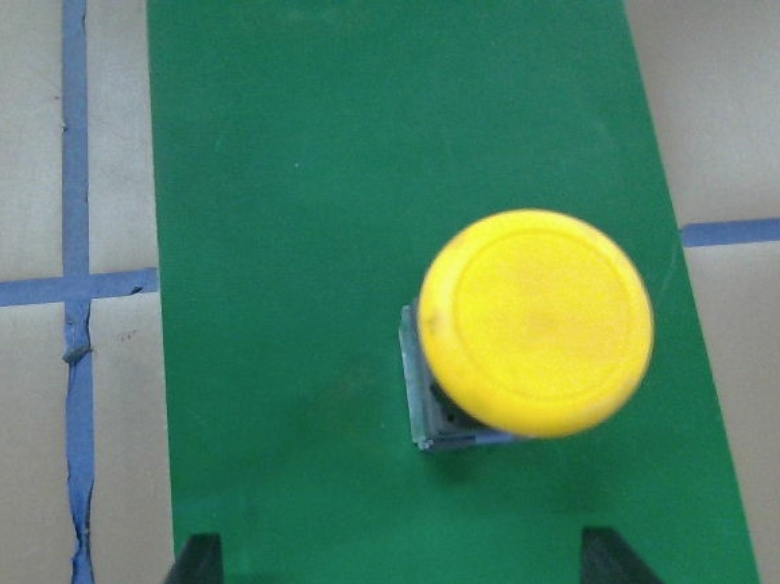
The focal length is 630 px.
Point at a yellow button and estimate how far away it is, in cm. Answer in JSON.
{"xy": [535, 329], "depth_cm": 12.3}
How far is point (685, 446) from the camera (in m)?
0.167
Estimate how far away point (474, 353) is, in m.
0.121
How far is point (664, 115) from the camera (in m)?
0.271
